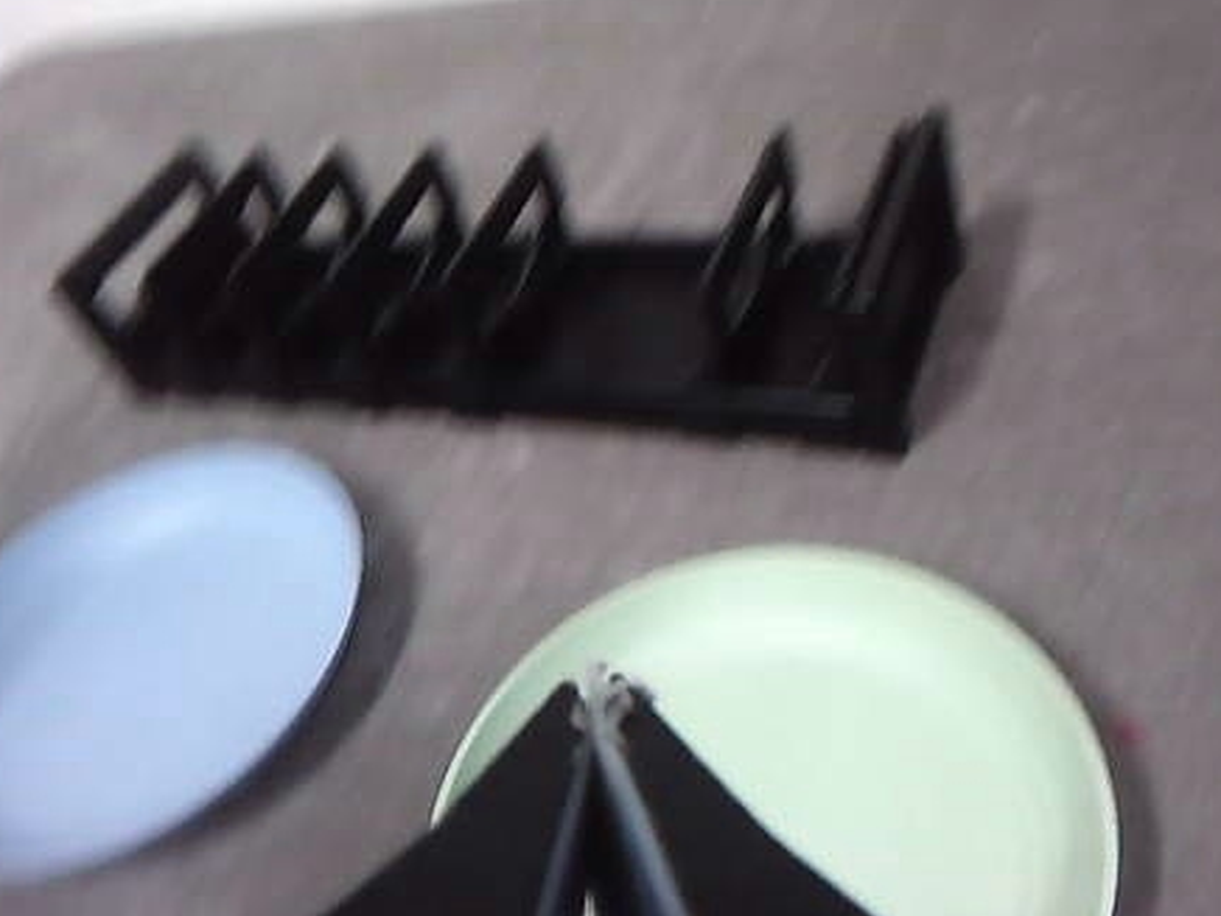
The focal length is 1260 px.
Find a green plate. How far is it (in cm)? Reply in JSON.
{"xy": [880, 715], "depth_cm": 40.5}
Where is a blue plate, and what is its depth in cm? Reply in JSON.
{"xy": [152, 631], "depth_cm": 52.7}
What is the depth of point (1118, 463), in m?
0.443
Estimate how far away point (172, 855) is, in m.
0.451
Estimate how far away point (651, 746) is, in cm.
11.4
